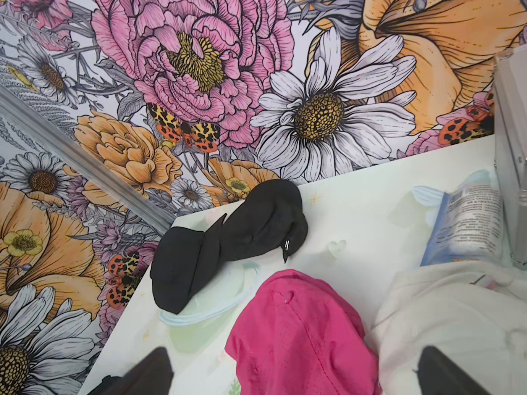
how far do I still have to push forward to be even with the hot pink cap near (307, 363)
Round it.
Roughly 5 in.
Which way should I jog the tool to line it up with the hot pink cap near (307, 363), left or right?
Hmm, right.
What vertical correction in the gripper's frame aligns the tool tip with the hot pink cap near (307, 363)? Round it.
It's 7 in down.
